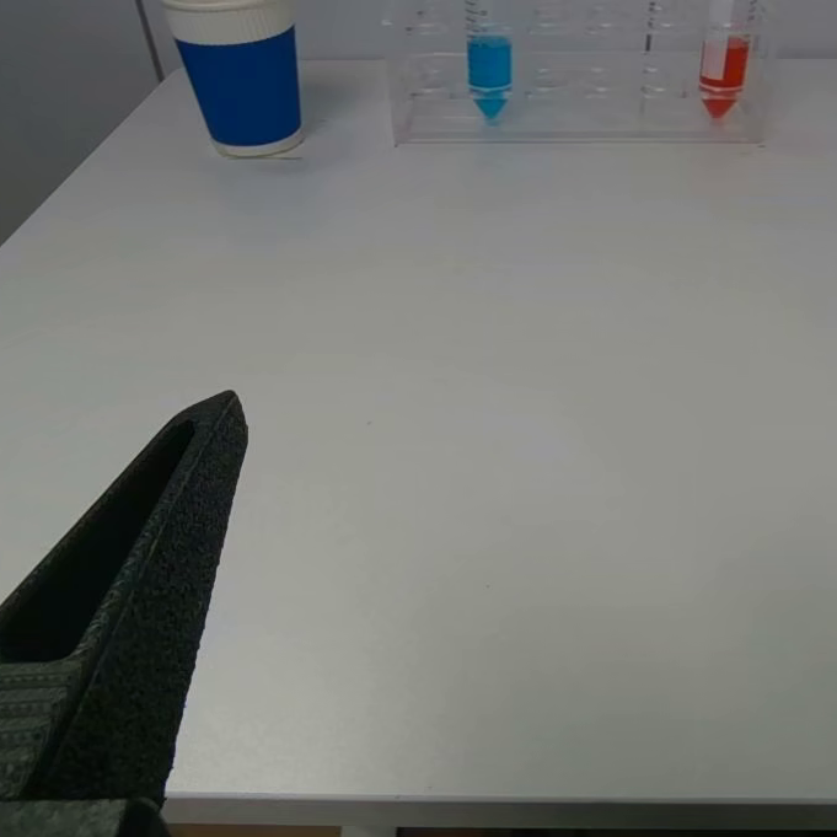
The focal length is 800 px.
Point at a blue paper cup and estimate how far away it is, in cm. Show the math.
Location: (242, 118)
Edge pixels: (191, 79), (296, 71)
Span in the image = sqrt((296 - 191)^2 + (79 - 71)^2) = 105 px
Actual span: about 6.3 cm
Depth = focal length * actual span / span in the image = 800 * 6.3 / 105 = 48.0 cm
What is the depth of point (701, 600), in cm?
25.4
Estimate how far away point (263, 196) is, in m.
0.472
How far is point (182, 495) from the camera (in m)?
0.096
